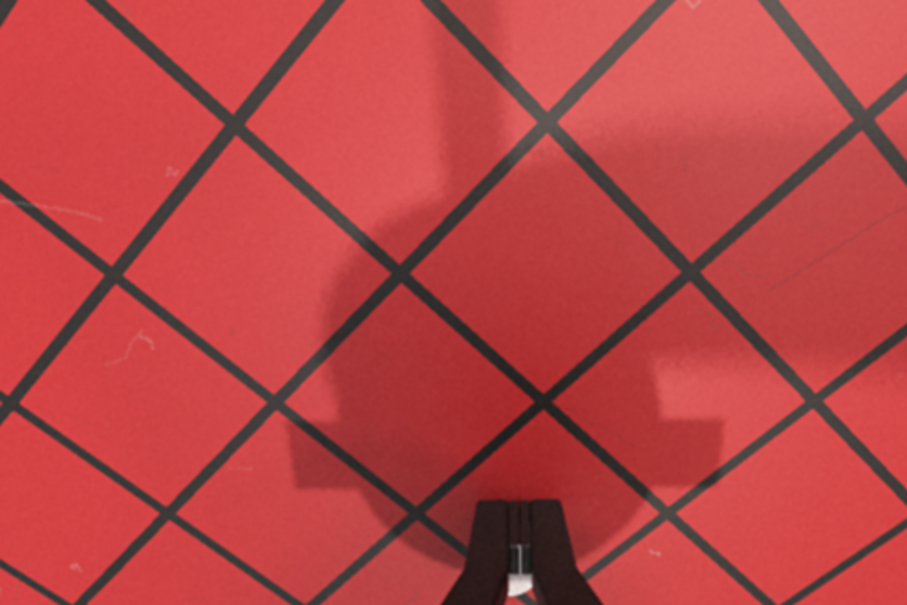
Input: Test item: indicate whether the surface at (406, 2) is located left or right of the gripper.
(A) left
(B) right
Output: (A)
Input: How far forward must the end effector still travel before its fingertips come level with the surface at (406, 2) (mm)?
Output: 6 mm.
